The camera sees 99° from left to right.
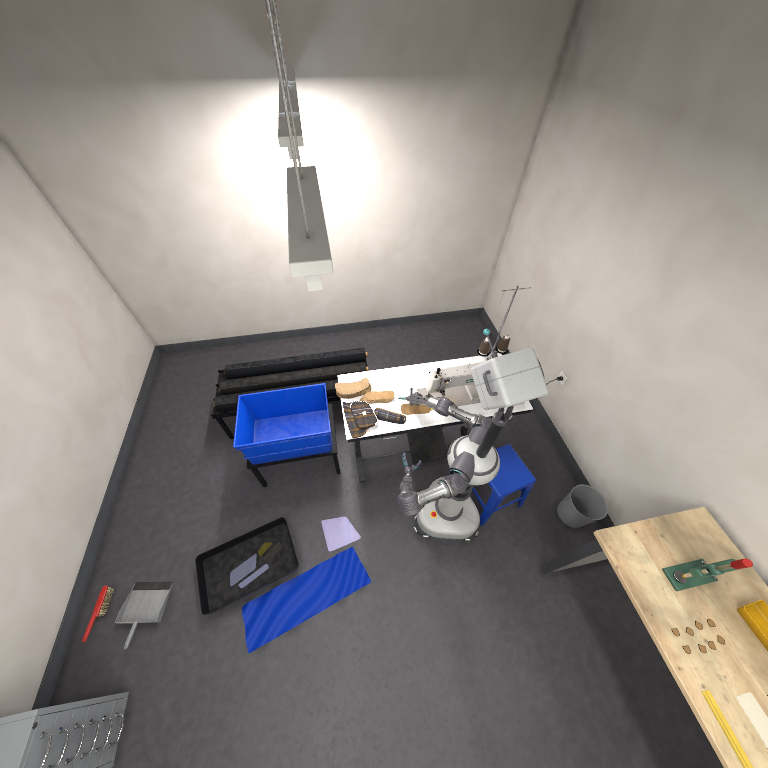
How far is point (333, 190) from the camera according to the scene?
253.1cm

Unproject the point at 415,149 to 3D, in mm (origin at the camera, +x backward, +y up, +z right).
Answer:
(-2424, 1742, 234)

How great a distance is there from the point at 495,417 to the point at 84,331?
2.921 metres

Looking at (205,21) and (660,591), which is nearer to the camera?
(660,591)

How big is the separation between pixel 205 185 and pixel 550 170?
2.524 m

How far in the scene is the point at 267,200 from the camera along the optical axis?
2497 mm

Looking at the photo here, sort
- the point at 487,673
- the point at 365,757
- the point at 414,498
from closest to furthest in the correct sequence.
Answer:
the point at 414,498 → the point at 365,757 → the point at 487,673

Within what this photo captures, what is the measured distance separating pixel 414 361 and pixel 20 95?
3150 mm

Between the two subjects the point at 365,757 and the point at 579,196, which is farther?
the point at 579,196

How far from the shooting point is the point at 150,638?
1.946 metres

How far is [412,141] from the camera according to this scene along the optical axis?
238.1 centimetres

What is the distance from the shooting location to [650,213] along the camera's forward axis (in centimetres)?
174.2

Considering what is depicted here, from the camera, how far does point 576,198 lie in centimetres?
221.9

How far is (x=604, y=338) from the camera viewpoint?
7.066ft

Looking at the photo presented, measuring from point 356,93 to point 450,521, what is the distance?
9.358 feet

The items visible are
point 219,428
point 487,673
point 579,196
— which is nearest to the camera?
point 487,673

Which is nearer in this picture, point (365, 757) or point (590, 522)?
point (365, 757)

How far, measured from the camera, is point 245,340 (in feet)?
11.412

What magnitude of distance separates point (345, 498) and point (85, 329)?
2.305 m

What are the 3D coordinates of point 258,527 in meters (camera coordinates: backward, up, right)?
(-2.344, -1.031, -0.901)

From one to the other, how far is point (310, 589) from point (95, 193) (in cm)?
305.5

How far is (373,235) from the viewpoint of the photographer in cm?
287.1

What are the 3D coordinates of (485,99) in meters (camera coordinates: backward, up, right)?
(-2.272, 1.980, 0.707)
